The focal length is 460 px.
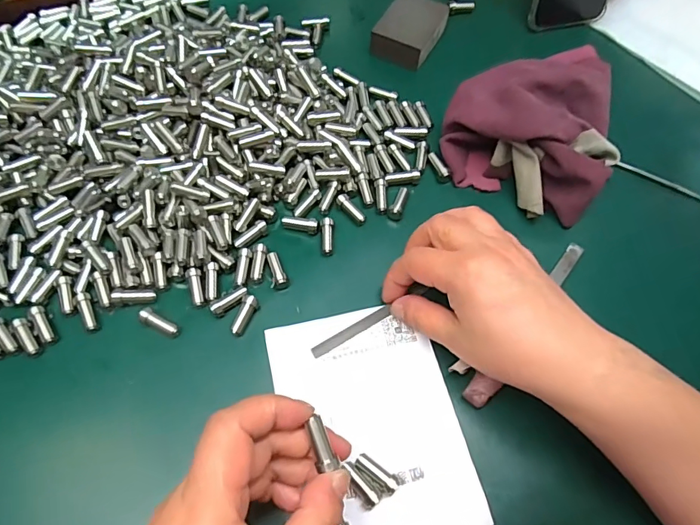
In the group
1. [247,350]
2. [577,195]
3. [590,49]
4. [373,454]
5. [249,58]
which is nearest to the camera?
[373,454]

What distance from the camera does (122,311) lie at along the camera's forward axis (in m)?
0.31

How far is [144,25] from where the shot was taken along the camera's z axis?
426 millimetres

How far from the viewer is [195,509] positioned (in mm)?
169

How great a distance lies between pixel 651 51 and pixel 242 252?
430mm

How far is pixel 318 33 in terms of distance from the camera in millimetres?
434

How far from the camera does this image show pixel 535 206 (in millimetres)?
341

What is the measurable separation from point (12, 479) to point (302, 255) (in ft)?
0.73

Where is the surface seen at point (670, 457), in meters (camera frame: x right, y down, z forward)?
(0.153, 0.093, 0.222)

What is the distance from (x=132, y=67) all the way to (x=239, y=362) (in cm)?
25.2

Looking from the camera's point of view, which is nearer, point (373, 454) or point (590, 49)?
point (373, 454)

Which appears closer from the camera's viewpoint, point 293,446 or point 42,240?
point 293,446

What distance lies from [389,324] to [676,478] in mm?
168

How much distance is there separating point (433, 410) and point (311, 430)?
101 mm

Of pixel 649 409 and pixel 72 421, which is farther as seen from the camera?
pixel 72 421

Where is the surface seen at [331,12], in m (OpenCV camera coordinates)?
(-0.019, -0.254, 0.468)

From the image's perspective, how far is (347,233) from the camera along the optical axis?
0.34 meters

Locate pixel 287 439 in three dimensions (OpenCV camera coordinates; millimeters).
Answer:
(-29, 82, 212)

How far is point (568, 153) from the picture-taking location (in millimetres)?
317

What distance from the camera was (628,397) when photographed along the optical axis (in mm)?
222

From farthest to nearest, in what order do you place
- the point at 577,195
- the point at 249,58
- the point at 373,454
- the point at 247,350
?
the point at 249,58
the point at 577,195
the point at 247,350
the point at 373,454

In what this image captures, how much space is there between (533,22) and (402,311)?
1.090 ft

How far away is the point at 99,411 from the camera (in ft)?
0.94
